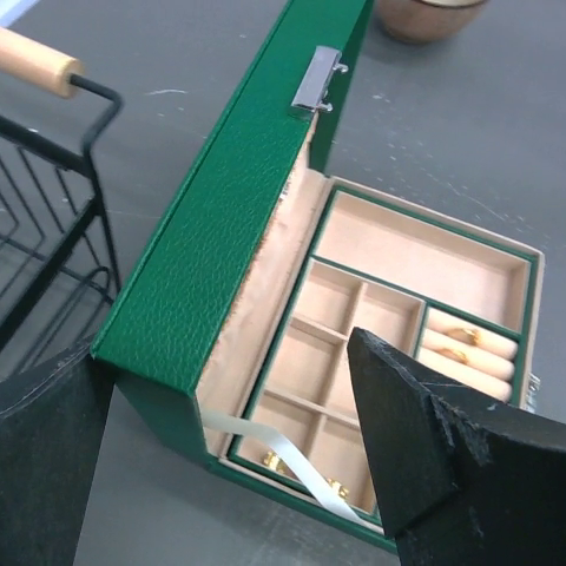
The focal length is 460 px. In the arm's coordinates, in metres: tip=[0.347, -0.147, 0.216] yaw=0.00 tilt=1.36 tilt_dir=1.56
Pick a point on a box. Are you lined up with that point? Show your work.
Box: at (272, 256)
Spot straight below the gripper: (230, 342)
Gap right in the picture ~ 0.029 m
Gap up in the picture ~ 0.111 m
Picture right, in the arm's axes = (cos(yaw), sin(yaw)) = (cos(0.00), sin(0.00)) = (1.000, 0.000)
Picture up, in the arm's axes = (-sin(yaw), cos(yaw)) = (0.000, 1.000)
Move = gap right * picture right + gap up * picture up = 0.029 * (1.000, 0.000) + 0.111 * (0.000, 1.000) = (0.029, 0.111) m
New position = tip + move = (0.347, -0.147) + (0.029, 0.111) = (0.376, -0.036) m
Length of the move = sqrt(0.029**2 + 0.111**2) = 0.115 m
Lined up (within 0.02 m)? 0.115 >= 0.02, so no
